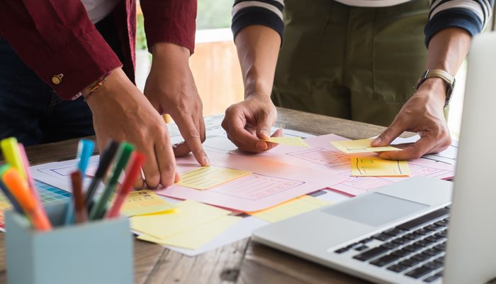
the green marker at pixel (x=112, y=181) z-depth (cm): 69
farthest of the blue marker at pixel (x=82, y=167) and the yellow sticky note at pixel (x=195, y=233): yellow sticky note
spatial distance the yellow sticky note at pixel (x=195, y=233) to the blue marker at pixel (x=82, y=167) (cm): 20
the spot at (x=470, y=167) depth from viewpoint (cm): 71
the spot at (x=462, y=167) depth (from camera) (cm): 71
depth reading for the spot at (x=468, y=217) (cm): 73
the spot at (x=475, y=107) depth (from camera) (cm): 70
